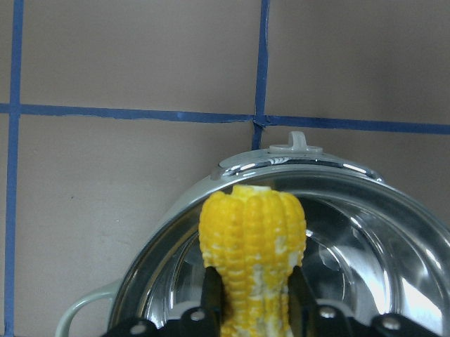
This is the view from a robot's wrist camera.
Input: Are my finger tips less than 1 cm off from the corn @ (253, 232)?
Options: Yes | No
Output: No
Input: How much higher or lower than the tool line is the pot @ (295, 165), as seen by the wrist camera?
Options: up 5.6 cm | down 5.6 cm
Output: up 5.6 cm
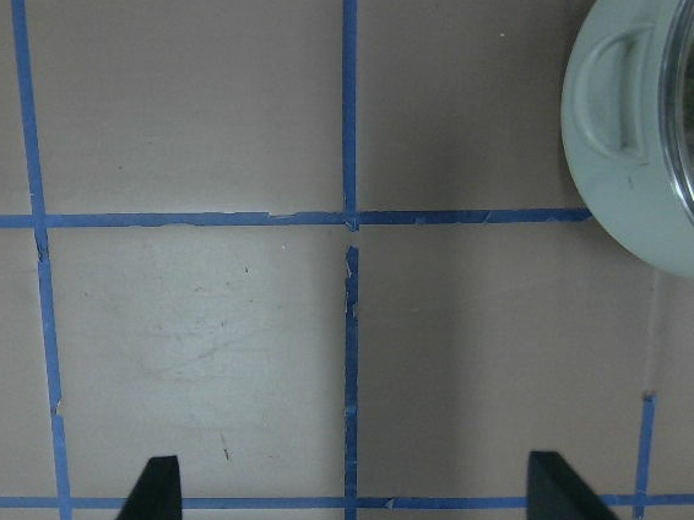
Input: Are my finger tips less than 20 cm off from the pot @ (625, 114)?
Options: Yes | No
Output: No
